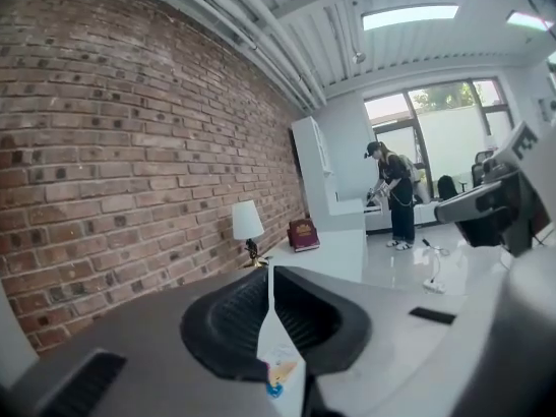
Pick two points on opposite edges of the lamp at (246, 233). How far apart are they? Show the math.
Physical size ≈ 14.2 cm
Opposite edges: (233, 234), (262, 233)
Size in the image = √((262 − 233)² + (234 − 233)²) = 29 px
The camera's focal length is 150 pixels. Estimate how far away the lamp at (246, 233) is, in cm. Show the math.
Depth = focal length × physical size ÷ size in the image = 150 × 14.2 ÷ 29 = 73.4 cm
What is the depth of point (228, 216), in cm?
80.8
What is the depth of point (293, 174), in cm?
167.8
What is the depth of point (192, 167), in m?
0.67
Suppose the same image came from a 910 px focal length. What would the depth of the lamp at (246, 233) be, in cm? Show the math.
Depth = focal length × physical size ÷ size in the image = 910 × 14.2 ÷ 29 = 445.6 cm
